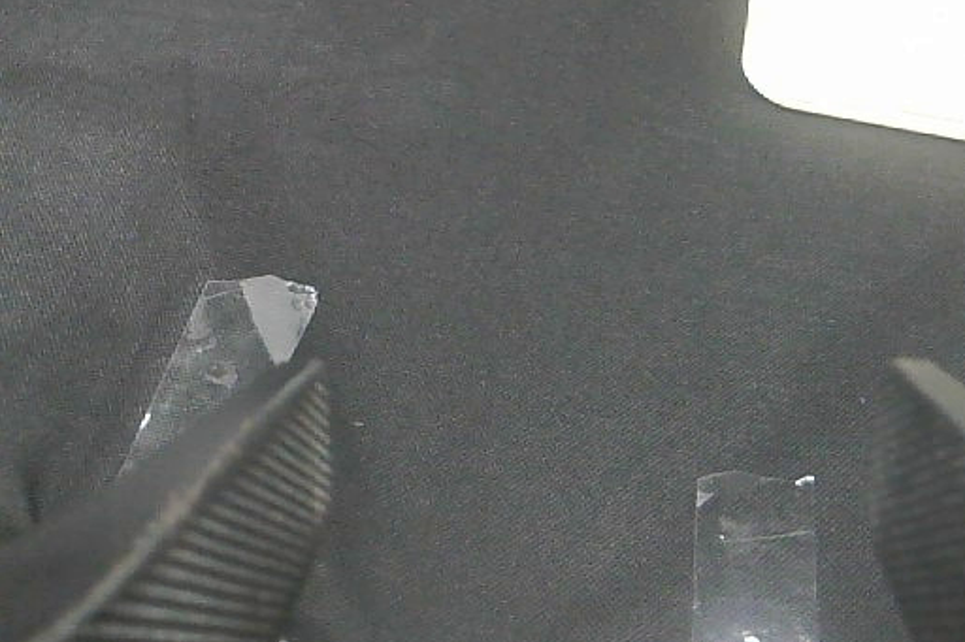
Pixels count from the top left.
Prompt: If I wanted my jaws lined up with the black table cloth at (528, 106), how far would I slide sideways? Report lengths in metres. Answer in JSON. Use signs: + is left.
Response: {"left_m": 0.03}

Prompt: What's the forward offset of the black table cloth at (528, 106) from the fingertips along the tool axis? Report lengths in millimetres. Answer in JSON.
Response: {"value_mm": 356}

